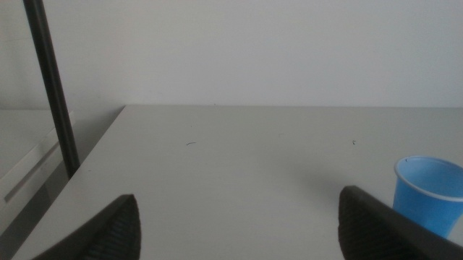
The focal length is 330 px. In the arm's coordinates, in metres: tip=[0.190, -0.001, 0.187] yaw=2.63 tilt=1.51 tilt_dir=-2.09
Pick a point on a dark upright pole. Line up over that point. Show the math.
Dark upright pole: at (53, 86)
Where the gripper would land: below the picture
Gap right in the picture ≈ -0.217 m
Gap up in the picture ≈ 0.295 m
Picture right, in the arm's axes = (cos(yaw), sin(yaw)) = (cos(2.63), sin(2.63)) = (-0.872, 0.490)
Picture up, in the arm's axes = (-sin(yaw), cos(yaw)) = (-0.490, -0.872)
Move = gap right * picture right + gap up * picture up = -0.217 * (-0.872, 0.490) + 0.295 * (-0.490, -0.872) = (0.045, -0.364) m
New position = tip + move = (0.190, -0.001) + (0.045, -0.364) = (0.235, -0.365) m
Distance to move = sqrt(0.045^2 + (-0.364)^2) = 0.367 m
Already lined up (within 0.02 m)? 0.367 >= 0.02, so no
